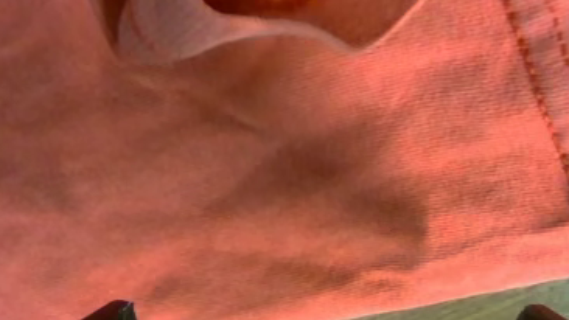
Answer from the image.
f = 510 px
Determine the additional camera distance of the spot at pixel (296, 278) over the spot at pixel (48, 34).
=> 0.027 meters
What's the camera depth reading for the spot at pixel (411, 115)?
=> 0.108 meters
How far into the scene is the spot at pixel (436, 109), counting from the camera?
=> 0.107 meters
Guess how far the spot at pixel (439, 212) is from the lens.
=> 0.119 meters
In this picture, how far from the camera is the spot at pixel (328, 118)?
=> 0.110 meters
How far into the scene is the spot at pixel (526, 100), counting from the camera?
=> 0.103 meters
